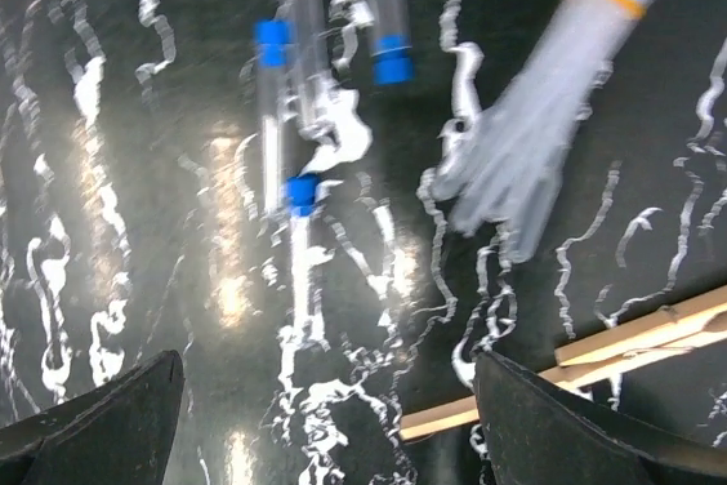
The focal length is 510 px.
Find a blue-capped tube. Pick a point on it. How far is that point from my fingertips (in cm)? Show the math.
Where the fingertips would meet: pixel (326, 361), depth ≈ 14.9 cm
Blue-capped tube: pixel (388, 3), depth ≈ 20.0 cm
Ahead = object depth − fingertip depth = 20.0 − 14.9 = 5.1 cm
Right of the fingertips ≈ 2.4 cm
Down from the fingertips ≈ -13.6 cm
Total distance = √(ahead² + right² + down²) = √(5.1² + 2.4² + (-13.6)²) = 14.7 cm
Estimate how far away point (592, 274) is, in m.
0.224
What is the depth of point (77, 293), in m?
0.293
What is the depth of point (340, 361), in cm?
27.0
